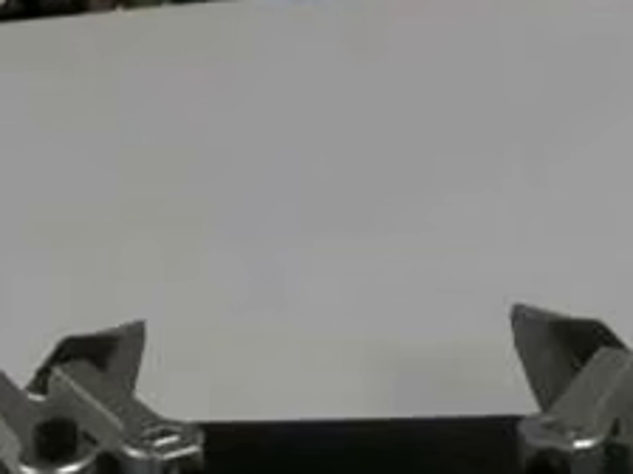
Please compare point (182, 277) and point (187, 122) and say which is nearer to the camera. point (182, 277)
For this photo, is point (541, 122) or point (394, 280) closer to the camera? point (394, 280)
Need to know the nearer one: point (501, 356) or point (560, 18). point (501, 356)
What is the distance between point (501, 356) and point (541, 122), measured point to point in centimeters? approximately 15.7 cm
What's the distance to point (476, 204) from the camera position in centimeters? approximately 39.3 cm
